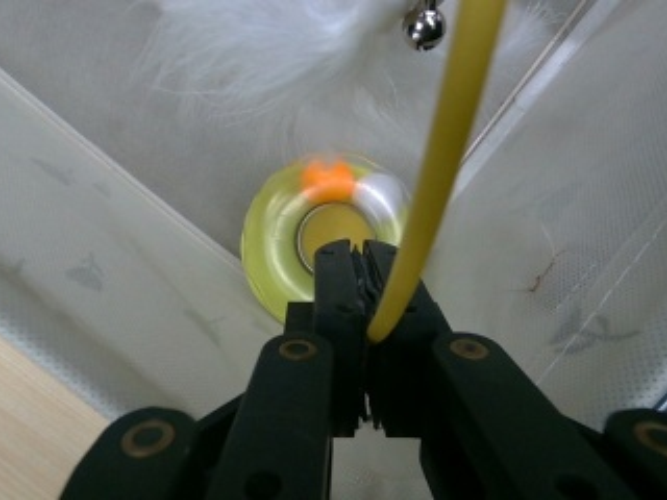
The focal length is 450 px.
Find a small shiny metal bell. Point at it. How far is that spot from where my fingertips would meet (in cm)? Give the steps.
Where the fingertips would meet: pixel (351, 276), depth ≈ 11.2 cm
Small shiny metal bell: pixel (422, 21), depth ≈ 25.6 cm
Ahead = object depth - fingertip depth = 25.6 - 11.2 = 14.4 cm
Right of the fingertips ≈ 5.1 cm
Down from the fingertips ≈ -13.6 cm
Straight-line distance = √(ahead² + right² + down²) = √(14.4² + 5.1² + (-13.6)²) = 20.5 cm
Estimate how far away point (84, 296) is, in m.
0.121
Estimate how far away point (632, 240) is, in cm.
11.4
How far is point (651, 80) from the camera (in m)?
0.158
